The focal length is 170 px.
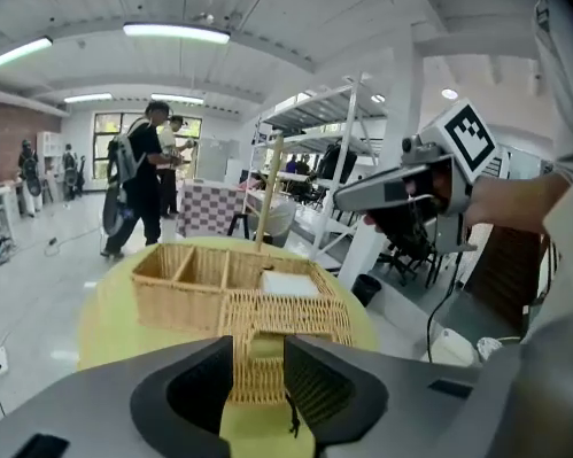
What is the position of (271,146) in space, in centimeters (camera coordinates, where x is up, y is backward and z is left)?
(121.3, -244.4, 19.1)

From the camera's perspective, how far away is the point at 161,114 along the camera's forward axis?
3.628 feet

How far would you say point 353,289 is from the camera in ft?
5.405

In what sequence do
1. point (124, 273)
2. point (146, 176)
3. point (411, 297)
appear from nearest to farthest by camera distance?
point (124, 273), point (146, 176), point (411, 297)

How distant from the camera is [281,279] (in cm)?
30.3

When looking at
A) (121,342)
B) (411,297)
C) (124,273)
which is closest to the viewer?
(121,342)

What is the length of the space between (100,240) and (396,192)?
264.6 cm

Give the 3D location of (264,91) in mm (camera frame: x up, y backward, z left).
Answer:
(3013, -3296, 364)

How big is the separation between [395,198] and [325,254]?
2.095 meters

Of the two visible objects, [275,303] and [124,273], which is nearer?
[275,303]

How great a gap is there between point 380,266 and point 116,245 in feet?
9.217

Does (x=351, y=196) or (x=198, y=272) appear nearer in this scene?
(x=351, y=196)

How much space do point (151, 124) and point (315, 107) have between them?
166.4 centimetres

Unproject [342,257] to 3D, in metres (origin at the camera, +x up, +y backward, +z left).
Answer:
(-0.362, -2.222, -0.737)

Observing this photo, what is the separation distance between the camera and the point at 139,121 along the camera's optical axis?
1.012 m

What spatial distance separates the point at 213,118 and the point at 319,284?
575.2cm

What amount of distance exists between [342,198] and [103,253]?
214.1 cm

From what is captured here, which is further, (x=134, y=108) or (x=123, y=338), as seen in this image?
(x=134, y=108)

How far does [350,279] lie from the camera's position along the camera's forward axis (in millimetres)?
1695

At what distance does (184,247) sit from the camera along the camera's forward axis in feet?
0.904

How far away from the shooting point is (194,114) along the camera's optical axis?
416.0 cm

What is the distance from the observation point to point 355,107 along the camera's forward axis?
1243 millimetres

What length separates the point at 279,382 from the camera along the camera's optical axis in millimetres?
144
